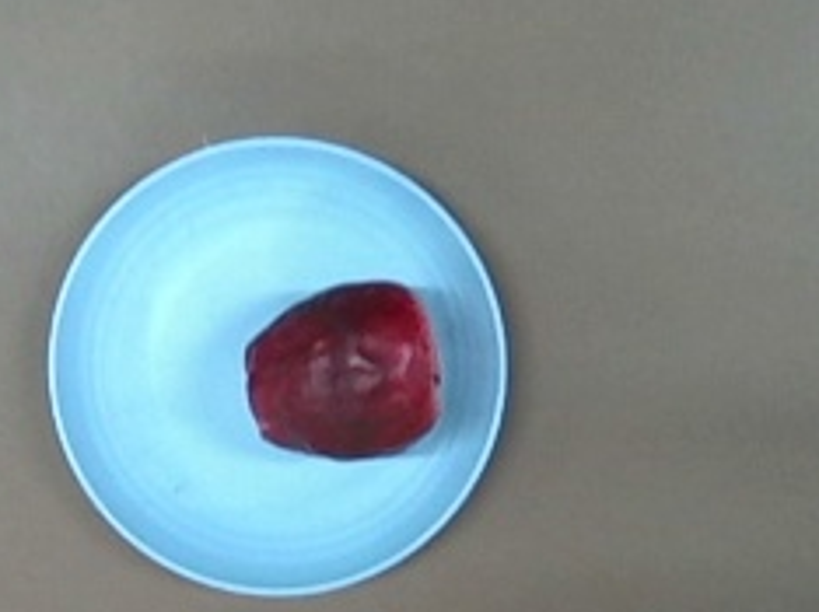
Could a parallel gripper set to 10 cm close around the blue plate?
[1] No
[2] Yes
1
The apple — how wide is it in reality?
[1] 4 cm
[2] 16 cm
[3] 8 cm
3
